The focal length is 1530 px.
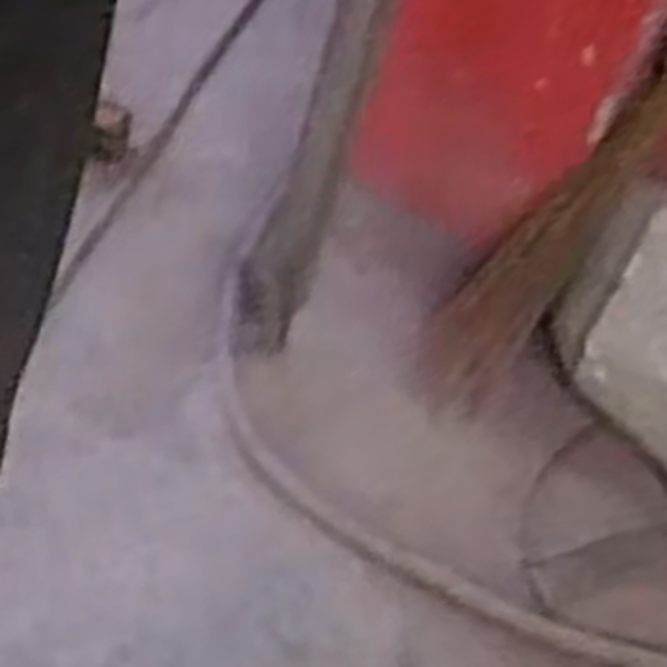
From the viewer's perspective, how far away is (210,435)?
4.644 ft

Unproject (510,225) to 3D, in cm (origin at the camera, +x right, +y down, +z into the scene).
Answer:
(14.9, -9.0, 133.8)

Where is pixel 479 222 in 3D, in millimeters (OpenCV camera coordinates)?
(124, -94, 1344)

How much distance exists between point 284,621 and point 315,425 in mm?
199

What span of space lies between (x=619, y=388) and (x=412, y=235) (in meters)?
0.226

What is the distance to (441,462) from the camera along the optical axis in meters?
1.383

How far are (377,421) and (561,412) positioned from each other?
6.37 inches

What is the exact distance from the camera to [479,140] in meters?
1.301

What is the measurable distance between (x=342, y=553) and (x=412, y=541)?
0.068 metres

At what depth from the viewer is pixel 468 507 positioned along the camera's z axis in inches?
54.17

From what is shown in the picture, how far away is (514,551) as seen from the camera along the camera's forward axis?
4.447 ft

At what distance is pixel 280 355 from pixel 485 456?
22.0 centimetres

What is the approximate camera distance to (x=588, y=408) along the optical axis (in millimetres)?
1378

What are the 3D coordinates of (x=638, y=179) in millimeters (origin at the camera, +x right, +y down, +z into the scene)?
(246, -123, 1289)

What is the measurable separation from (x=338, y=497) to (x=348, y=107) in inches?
14.00

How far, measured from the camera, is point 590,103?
49.94 inches

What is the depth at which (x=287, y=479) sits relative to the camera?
1.402 metres

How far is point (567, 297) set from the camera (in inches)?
52.62

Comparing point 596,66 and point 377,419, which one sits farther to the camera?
point 377,419
